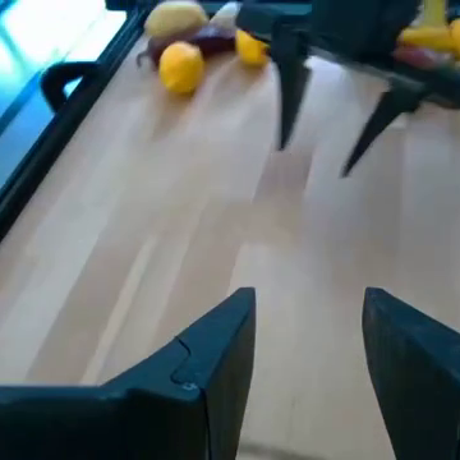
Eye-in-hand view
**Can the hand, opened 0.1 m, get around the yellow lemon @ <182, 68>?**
Yes

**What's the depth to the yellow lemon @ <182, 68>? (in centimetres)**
49.1 cm

